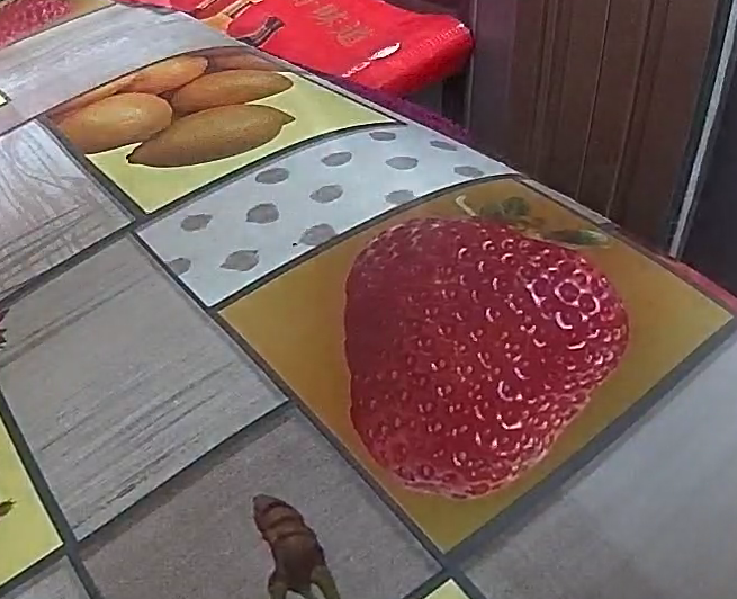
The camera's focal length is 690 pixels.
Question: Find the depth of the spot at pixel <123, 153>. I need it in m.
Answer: About 0.231 m.

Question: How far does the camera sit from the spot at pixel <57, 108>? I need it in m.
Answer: About 0.273 m.

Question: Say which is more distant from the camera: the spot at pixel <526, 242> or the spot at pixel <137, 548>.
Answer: The spot at pixel <526, 242>.

